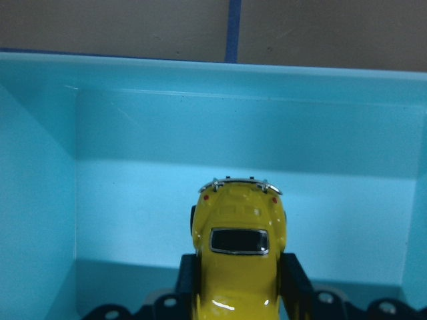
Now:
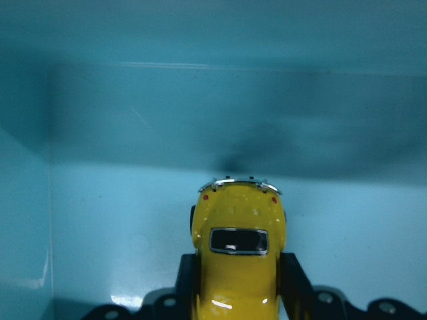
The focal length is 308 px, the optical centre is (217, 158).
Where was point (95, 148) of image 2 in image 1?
[110, 148]
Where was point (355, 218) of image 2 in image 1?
[289, 194]
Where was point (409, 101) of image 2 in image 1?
[321, 118]
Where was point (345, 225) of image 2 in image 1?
[283, 200]
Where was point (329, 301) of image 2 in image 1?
on the gripper
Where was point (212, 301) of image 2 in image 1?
moved
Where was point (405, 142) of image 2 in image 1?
[320, 144]
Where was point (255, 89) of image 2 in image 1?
[223, 109]
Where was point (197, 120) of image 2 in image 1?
[183, 129]
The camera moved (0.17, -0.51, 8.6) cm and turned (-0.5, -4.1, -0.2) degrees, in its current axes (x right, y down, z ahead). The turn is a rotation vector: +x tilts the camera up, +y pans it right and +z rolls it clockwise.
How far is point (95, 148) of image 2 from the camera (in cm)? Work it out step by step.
Same point in image 1: (110, 148)
Lens distortion: small
Corrected for the turn = (110, 148) rotated by (0.5, 4.1, 0.2) degrees = (134, 145)
Disparity in x = 134 - 95 = 39 px
Pixels from centre = 134 - 217 = -83 px
Depth = (focal length * move right - pixels from centre * move ahead) / disparity = (308 * 0.17 - (-83) * 8.6) / 39 = (52.36 - (-713.8)) / 39 = 766.16 / 39 = 19.6 cm
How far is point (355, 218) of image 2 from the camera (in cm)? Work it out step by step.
Same point in image 1: (289, 194)
Lens distortion: small
Corrected for the turn = (289, 194) rotated by (0.5, 4.1, 0.2) degrees = (312, 192)
Disparity in x = 312 - 355 = -43 px
Pixels from centre = 312 - 217 = 95 px
Depth = (focal length * move right - pixels from centre * move ahead) / disparity = (308 * 0.17 - 95 * 8.6) / (-43) = (52.36 - 817) / (-43) = -764.64 / (-43) = 17.8 cm
